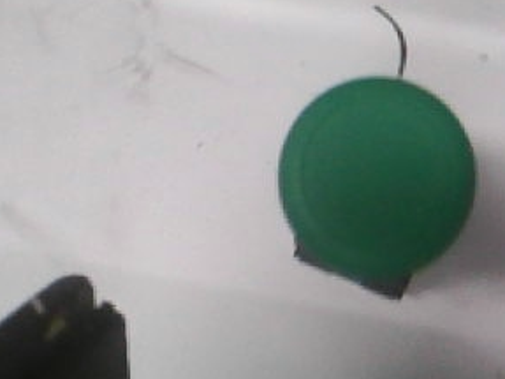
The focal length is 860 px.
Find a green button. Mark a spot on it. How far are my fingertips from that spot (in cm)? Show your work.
Where the fingertips would meet: at (405, 333), depth: about 11.7 cm
Green button: at (377, 180), depth: about 16.7 cm
Forward = object depth - fingertip depth = 16.7 - 11.7 = 5.0 cm
Right of the fingertips: about -0.4 cm
Down from the fingertips: about -1.6 cm
Total distance = sqrt(forward^2 + right^2 + down^2) = sqrt(5.0^2 + (-0.4)^2 + (-1.6)^2) = 5.3 cm
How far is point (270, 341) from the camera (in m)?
0.222
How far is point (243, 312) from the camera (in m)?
0.225
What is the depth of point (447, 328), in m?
0.227
